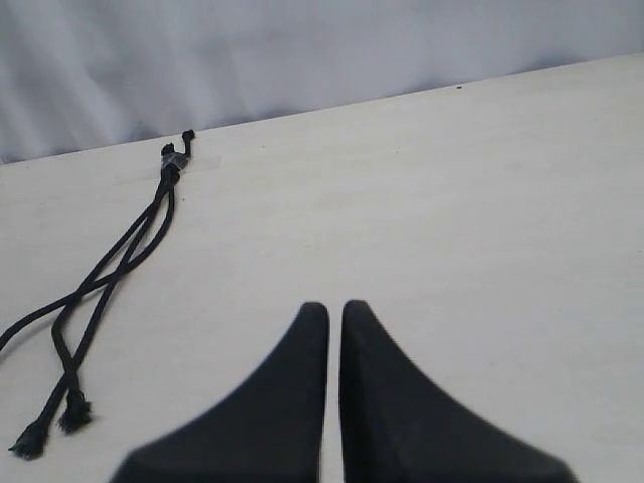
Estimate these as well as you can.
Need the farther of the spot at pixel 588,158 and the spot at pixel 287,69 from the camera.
The spot at pixel 287,69

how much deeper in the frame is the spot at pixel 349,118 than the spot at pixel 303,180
Approx. 11.0 centimetres

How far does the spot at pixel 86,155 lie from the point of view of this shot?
Approx. 73.1 centimetres

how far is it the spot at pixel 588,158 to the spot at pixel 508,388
Approx. 28.1 centimetres

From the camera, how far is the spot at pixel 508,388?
Approx. 30.1 centimetres

